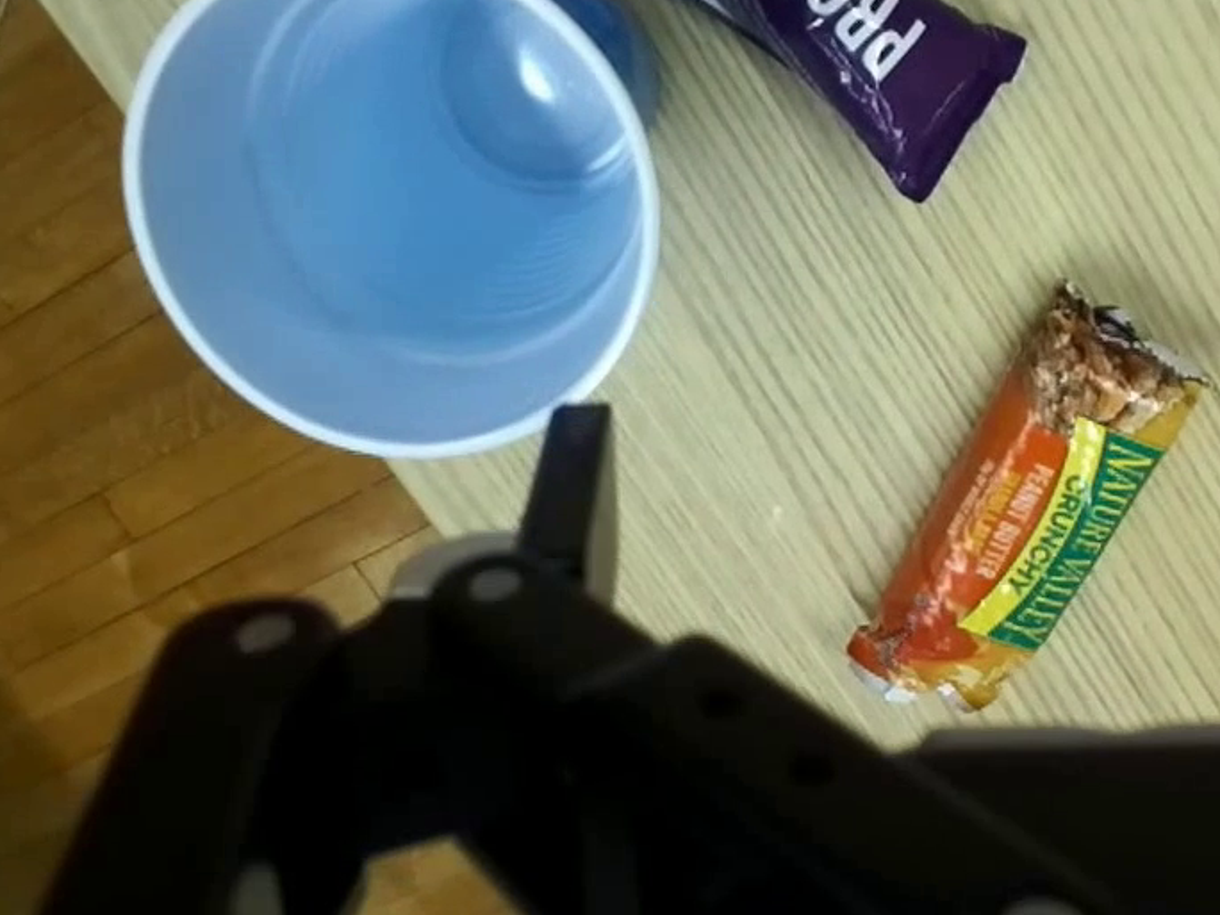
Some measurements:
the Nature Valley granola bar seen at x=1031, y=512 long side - 11.7 cm
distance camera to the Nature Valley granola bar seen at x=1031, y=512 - 33.0 cm
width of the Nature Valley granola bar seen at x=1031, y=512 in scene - 4.3 cm
